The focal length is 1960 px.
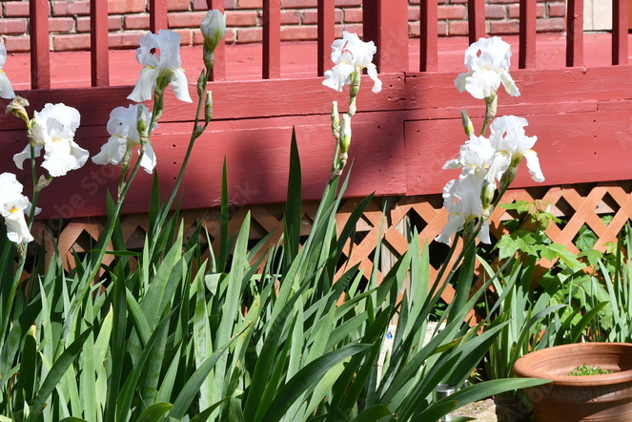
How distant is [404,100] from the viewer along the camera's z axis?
6.97 meters

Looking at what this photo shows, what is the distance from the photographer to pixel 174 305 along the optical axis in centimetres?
484

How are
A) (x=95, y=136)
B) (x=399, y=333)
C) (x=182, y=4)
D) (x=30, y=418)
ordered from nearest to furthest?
(x=30, y=418)
(x=399, y=333)
(x=95, y=136)
(x=182, y=4)

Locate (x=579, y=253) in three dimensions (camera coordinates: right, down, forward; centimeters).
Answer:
(98, 16, 731)

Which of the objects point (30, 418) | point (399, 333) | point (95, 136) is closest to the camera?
point (30, 418)

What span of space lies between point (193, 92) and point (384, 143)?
71 cm

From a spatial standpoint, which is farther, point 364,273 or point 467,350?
point 364,273

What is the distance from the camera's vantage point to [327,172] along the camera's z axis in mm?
6914

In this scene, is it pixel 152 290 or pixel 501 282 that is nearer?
pixel 152 290

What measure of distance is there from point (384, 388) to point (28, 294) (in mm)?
952

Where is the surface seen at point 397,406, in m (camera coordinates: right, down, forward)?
(0.20, 0.48, 4.83)

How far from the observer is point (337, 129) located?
16.0ft

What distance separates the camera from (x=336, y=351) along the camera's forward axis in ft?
14.3

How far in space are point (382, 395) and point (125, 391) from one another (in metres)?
0.84

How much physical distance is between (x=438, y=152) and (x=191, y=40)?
5.11 meters

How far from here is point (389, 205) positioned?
710 centimetres

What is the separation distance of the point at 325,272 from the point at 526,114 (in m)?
2.19

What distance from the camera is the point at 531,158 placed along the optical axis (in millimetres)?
4329

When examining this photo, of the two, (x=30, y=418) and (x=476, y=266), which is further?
(x=476, y=266)

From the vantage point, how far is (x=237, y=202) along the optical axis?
6642mm

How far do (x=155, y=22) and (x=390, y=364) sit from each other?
1693 mm

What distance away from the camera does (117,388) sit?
444 cm

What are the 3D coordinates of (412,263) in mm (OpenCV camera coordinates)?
(260, 143, 5307)
